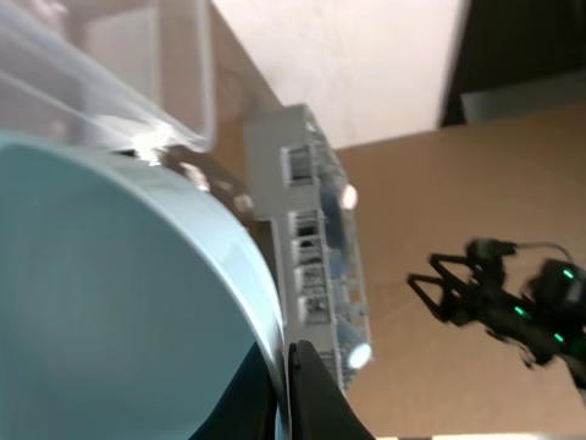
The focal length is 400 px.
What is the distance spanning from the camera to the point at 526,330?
52.3 cm

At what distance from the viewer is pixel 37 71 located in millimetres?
139

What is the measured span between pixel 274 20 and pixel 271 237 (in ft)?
1.108

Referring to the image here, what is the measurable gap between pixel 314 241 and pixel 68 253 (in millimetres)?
447

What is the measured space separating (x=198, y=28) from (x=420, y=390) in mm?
1066

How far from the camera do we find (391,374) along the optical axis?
3.544ft

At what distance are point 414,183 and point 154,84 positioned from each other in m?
0.986

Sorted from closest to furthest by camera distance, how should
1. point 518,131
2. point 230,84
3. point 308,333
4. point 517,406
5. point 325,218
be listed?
1. point 308,333
2. point 230,84
3. point 325,218
4. point 517,406
5. point 518,131

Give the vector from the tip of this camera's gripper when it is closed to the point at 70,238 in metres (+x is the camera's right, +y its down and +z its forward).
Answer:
(-0.064, -0.028, 0.022)

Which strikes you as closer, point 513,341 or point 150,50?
point 150,50

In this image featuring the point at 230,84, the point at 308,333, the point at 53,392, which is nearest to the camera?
the point at 53,392

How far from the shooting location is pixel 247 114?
0.629 metres

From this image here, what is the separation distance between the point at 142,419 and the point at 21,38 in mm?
126

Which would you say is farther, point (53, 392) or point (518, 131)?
point (518, 131)

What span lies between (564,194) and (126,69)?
111.3 centimetres

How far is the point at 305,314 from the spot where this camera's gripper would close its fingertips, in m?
0.455

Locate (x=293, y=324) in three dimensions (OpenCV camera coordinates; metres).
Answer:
(0.000, 0.141, 0.535)

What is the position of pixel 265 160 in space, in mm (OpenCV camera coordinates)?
(-41, -86, 580)

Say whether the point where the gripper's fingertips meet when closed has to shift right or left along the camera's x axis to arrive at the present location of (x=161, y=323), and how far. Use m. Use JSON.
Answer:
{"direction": "left", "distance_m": 0.038}

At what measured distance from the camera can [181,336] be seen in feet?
0.401

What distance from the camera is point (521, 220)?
1043 mm

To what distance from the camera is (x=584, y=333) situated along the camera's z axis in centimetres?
50.8

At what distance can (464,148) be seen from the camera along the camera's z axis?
1.109 m

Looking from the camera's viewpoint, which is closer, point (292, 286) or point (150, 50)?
point (150, 50)

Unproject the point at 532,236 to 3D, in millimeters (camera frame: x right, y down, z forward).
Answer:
(619, 43, 1031)

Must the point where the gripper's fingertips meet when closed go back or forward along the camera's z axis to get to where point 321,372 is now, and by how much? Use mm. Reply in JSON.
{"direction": "back", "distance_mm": 20}

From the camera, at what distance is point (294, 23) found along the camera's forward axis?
62.9 centimetres
